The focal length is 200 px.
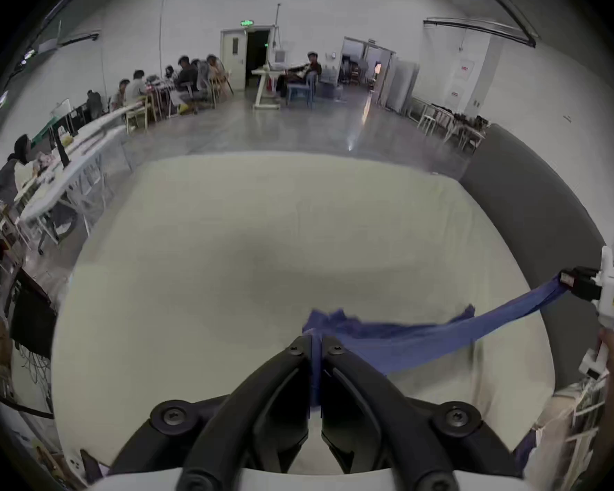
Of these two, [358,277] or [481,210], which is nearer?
[358,277]

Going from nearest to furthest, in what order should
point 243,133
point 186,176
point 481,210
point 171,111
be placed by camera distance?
1. point 186,176
2. point 481,210
3. point 243,133
4. point 171,111

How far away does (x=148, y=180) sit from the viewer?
0.68 meters

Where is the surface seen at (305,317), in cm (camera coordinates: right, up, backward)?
(-0.3, -15.9, -41.7)

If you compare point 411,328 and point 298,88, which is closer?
point 411,328

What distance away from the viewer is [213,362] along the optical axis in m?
0.33

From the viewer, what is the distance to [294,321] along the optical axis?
0.41 meters

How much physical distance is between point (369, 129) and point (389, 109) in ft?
11.44

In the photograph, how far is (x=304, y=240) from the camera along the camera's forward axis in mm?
556

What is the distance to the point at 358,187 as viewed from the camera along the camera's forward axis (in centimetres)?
76.5

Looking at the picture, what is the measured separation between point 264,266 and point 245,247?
0.08 meters

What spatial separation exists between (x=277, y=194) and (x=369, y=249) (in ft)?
1.19

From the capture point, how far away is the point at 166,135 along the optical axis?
2252 mm

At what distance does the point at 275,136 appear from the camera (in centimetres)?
225.6

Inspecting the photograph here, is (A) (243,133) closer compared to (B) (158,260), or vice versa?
(B) (158,260)

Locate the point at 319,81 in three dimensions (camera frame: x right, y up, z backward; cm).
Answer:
(30.6, 450.1, -417.1)

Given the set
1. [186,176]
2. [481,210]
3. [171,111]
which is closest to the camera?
[186,176]

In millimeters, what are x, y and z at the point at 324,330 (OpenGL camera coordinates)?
(36, -179, -387)

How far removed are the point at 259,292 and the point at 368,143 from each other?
282.7 cm

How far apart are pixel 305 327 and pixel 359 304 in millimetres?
144

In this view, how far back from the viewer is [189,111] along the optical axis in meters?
2.97

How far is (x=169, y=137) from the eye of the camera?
7.147 feet

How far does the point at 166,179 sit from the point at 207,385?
0.80 meters
